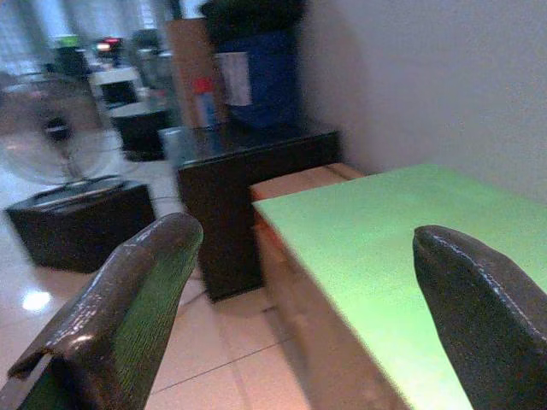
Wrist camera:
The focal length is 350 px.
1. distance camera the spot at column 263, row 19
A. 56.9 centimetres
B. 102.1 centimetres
B. 102.1 centimetres
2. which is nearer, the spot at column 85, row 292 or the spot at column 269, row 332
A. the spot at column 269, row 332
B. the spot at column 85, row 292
B. the spot at column 85, row 292
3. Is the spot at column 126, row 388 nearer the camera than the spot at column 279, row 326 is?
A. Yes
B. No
A. Yes
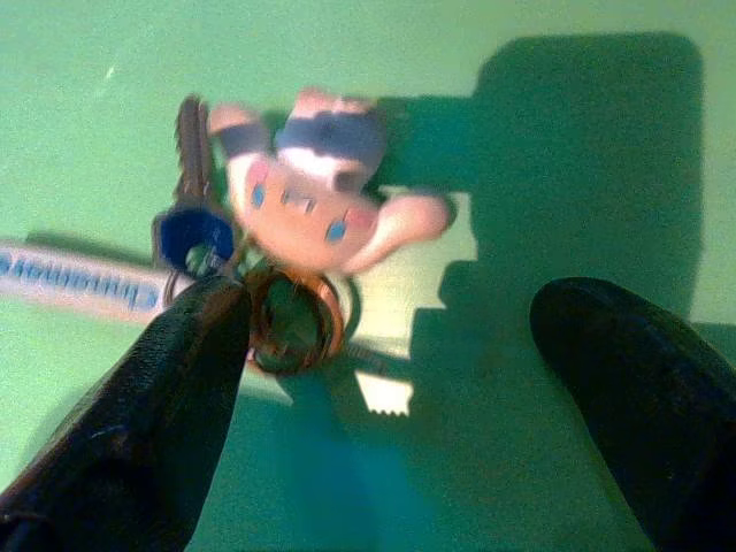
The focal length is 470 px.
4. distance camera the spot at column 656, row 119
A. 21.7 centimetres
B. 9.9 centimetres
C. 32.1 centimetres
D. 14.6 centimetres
B. 9.9 centimetres
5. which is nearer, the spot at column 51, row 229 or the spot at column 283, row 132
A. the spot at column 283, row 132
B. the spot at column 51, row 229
A. the spot at column 283, row 132
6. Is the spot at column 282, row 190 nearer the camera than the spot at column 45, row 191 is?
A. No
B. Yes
B. Yes
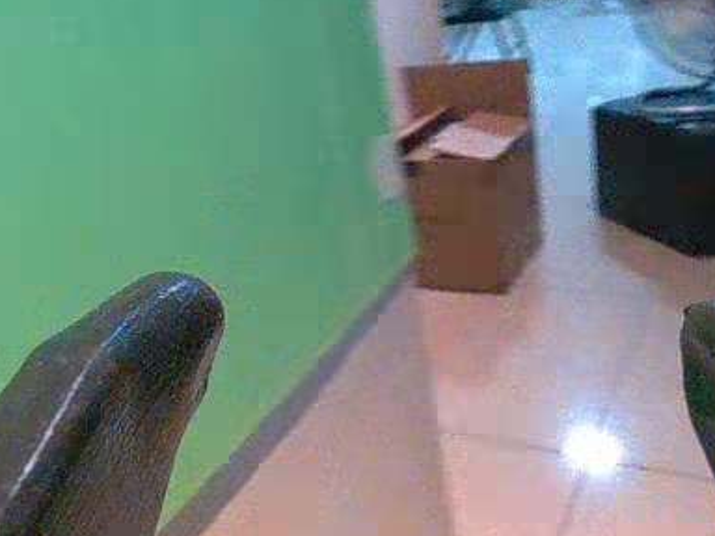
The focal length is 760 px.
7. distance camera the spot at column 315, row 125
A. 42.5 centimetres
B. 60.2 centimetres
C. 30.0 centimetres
A. 42.5 centimetres
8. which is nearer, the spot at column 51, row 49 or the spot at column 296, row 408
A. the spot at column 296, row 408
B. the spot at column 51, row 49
B. the spot at column 51, row 49
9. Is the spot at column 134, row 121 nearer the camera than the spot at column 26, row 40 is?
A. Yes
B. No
B. No
